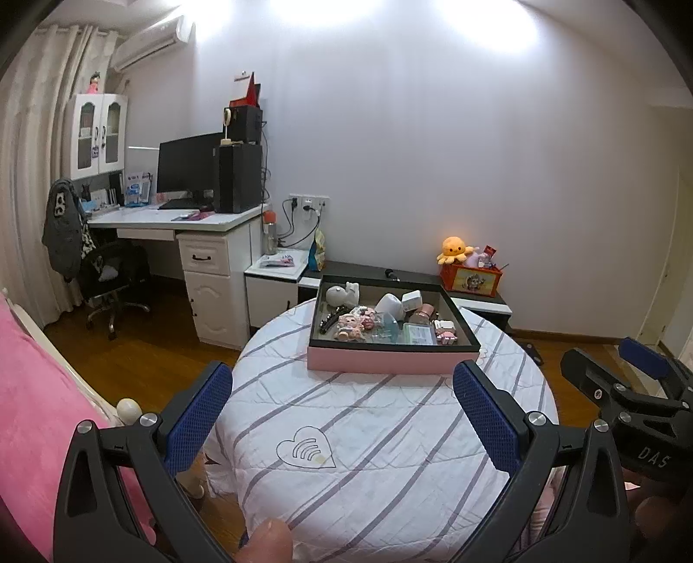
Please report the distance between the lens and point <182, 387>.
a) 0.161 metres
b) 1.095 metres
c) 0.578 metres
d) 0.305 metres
b)
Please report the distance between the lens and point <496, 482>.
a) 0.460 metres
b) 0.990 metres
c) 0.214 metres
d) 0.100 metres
c)
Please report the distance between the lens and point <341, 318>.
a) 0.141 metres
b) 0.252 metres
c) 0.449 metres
c)
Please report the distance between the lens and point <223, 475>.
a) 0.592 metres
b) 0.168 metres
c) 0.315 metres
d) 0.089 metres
c)
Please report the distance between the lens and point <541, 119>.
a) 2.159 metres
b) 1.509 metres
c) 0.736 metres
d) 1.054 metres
d)
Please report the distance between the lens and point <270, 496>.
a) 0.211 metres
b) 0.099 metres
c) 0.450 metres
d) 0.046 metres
a)
